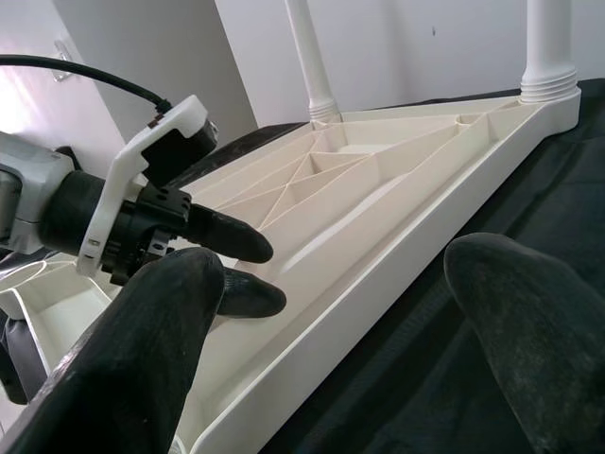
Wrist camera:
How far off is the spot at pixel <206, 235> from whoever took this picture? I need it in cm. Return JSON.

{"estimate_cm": 25.4}

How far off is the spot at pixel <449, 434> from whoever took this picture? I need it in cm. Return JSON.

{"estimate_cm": 14.6}

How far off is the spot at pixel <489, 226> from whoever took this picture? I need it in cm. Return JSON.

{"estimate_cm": 26.3}

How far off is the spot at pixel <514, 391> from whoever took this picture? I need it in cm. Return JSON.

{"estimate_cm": 7.3}

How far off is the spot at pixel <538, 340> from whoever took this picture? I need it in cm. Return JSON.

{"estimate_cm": 6.5}

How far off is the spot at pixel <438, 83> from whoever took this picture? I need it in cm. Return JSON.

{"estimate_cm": 58.8}

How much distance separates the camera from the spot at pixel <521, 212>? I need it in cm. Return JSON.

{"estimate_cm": 27.0}

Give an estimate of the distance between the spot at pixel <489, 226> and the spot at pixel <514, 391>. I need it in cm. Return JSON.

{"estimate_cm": 21.1}

